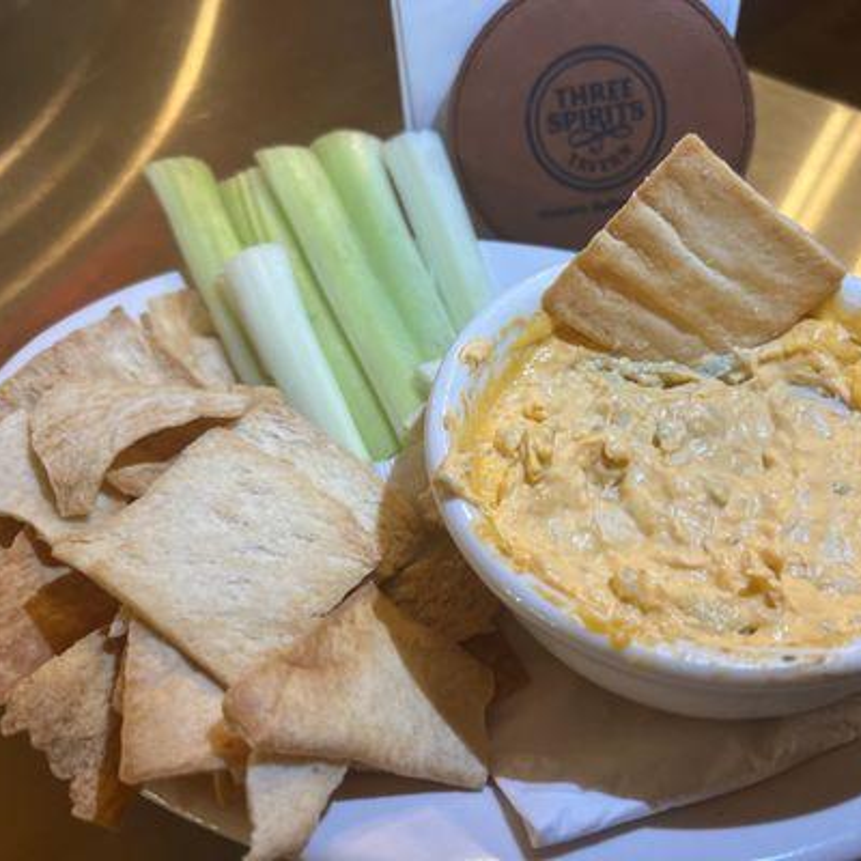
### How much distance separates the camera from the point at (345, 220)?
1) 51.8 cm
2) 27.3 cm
1) 51.8 cm

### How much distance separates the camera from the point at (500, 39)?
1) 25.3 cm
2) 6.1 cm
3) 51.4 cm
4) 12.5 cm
3) 51.4 cm

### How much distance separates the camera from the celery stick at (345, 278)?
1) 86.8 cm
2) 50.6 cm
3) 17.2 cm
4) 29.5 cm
2) 50.6 cm

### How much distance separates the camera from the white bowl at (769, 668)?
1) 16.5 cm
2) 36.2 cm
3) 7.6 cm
2) 36.2 cm

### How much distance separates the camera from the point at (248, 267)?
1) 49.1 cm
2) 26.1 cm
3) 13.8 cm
1) 49.1 cm

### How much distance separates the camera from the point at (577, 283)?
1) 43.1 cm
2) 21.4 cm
1) 43.1 cm

